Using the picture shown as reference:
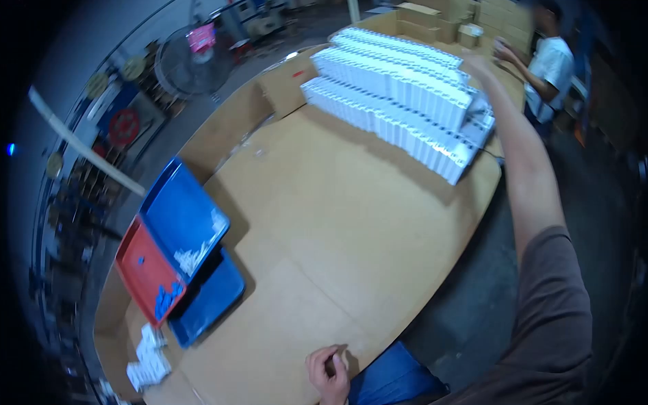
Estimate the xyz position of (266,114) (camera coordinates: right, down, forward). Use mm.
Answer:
(-206, -319, 695)

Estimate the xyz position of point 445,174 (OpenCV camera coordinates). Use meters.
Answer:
(0.306, -0.074, 0.467)

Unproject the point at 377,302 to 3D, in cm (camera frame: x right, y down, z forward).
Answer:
(11.5, 21.5, 41.0)

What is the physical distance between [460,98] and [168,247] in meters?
0.889

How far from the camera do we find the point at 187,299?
531 millimetres

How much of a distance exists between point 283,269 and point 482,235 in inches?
42.13

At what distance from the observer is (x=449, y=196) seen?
1.499 feet

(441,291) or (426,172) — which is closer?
(426,172)

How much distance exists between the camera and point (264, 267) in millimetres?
516

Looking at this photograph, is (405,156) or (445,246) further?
(405,156)

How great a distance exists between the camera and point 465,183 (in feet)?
1.506

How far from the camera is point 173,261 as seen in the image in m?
0.498

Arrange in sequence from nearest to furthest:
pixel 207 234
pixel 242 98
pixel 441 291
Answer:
pixel 207 234, pixel 242 98, pixel 441 291

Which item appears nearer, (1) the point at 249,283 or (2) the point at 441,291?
(1) the point at 249,283

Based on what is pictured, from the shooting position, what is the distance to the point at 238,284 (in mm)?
476

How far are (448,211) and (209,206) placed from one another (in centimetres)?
61.7

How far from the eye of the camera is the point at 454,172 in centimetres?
43.1

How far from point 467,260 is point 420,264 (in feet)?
2.402

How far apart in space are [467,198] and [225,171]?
749 millimetres

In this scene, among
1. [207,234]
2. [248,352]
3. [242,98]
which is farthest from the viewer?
[242,98]

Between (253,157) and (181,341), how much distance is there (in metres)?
0.645

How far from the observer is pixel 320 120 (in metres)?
0.671

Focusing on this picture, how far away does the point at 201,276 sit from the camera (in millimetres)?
543
